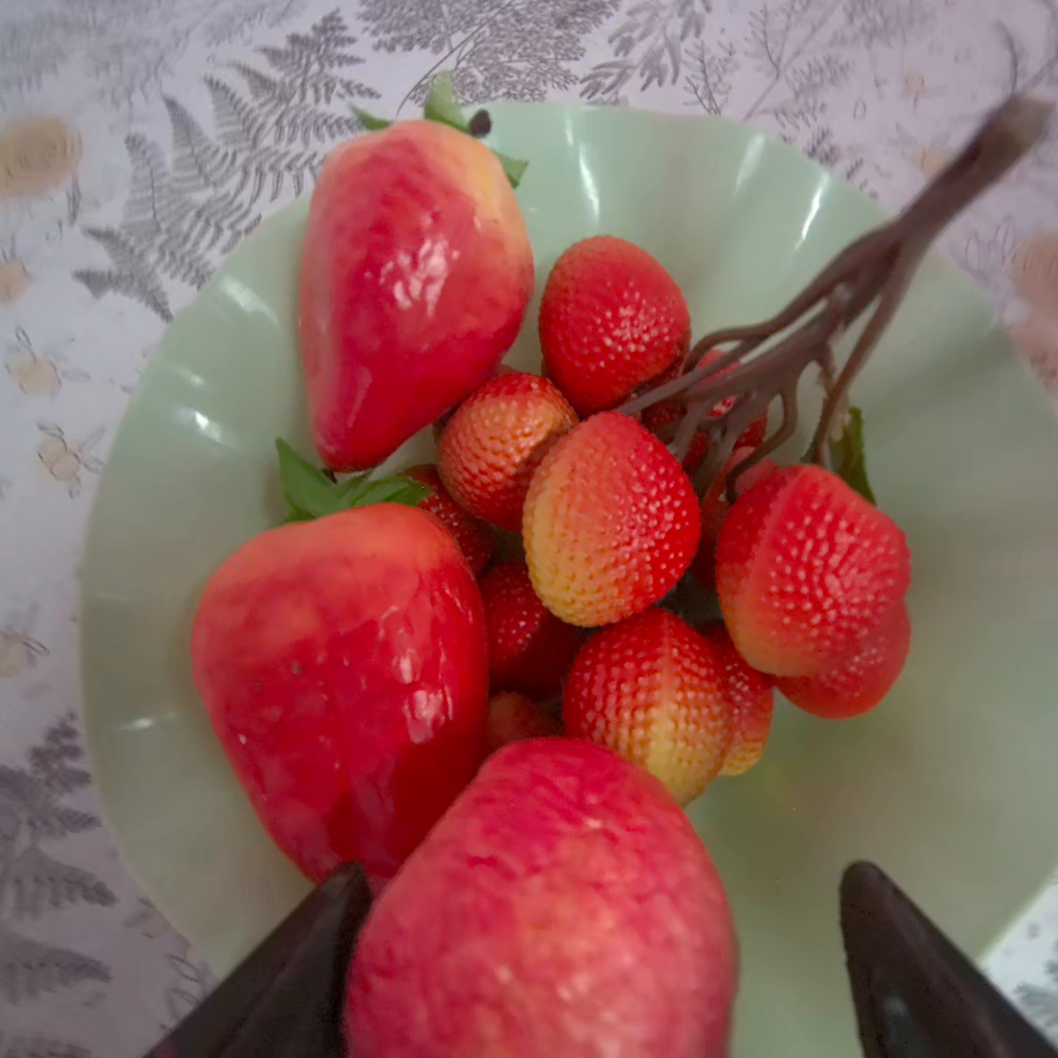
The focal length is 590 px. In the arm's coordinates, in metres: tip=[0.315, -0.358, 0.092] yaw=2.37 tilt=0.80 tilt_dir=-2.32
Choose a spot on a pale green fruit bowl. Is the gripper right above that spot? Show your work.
Pale green fruit bowl: pixel (943, 787)
Where the gripper would land: (608, 892)
Offset right in the picture ≈ 0.076 m
Offset up in the picture ≈ 0.012 m
Picture right, in the arm's axes = (cos(yaw), sin(yaw)) = (cos(2.37), sin(2.37)) = (-0.717, 0.697)
Picture up, in the arm's axes = (-sin(yaw), cos(yaw)) = (-0.697, -0.717)
Move = offset right · picture right + offset up · picture up = 0.076 · (-0.717, 0.697) + 0.012 · (-0.697, -0.717) = (-0.063, 0.044) m
Goal = tip + move = (0.315, -0.358) + (-0.063, 0.044) = (0.252, -0.314) m
Distance to move = √((-0.063)² + 0.044²) = 0.077 m
Lined up (within 0.02 m)? 0.077 ≥ 0.02, so no
